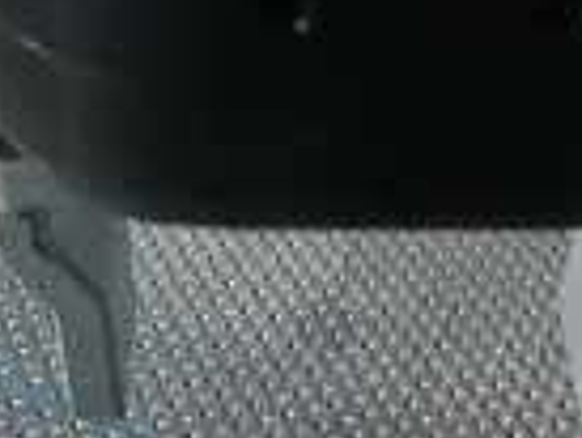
Question: Could you estimate how far the point at [482, 333] is from the camera in centimeters? Reply in plain English.
Answer: The point at [482, 333] lies at roughly 79.2 centimeters from the camera.

Question: Range to the point at [291, 248] in centimeters? Reply in plain English.
Answer: The distance from the camera to the point at [291, 248] comes out to 85.4 centimeters.

Question: Distance between the point at [312, 435] and the point at [193, 393] please
Report lengths in centimeters. Reply in plain English.
Answer: The distance separating the point at [312, 435] and the point at [193, 393] is roughly 7.4 centimeters.

Question: Depth-wise, how much farther is the point at [257, 278] than the point at [312, 435] in centimeters? Reply in plain English.
Answer: Along the depth axis, the point at [257, 278] lies beyond the point at [312, 435] by 12.3 centimeters.

